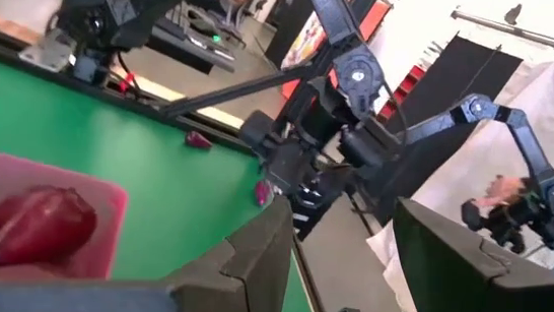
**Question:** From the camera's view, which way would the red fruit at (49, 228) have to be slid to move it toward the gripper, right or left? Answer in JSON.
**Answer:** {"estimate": "right"}

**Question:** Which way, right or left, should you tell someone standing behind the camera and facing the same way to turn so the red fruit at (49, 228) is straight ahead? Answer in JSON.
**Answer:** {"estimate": "left"}

